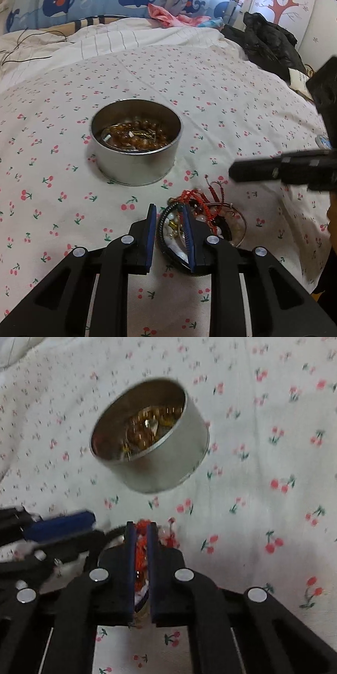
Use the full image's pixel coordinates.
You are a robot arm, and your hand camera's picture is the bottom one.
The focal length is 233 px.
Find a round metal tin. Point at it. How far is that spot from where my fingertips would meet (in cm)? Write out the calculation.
Where the fingertips would meet: pixel (143, 537), depth ≈ 12.9 cm
Round metal tin: pixel (171, 462), depth ≈ 17.7 cm
Ahead = object depth − fingertip depth = 17.7 − 12.9 = 4.8 cm
Right of the fingertips ≈ 2.2 cm
Down from the fingertips ≈ -4.5 cm
Total distance = √(ahead² + right² + down²) = √(4.8² + 2.2² + (-4.5)²) = 6.9 cm
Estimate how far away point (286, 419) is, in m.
0.151
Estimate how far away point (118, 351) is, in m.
0.389
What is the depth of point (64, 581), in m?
0.199
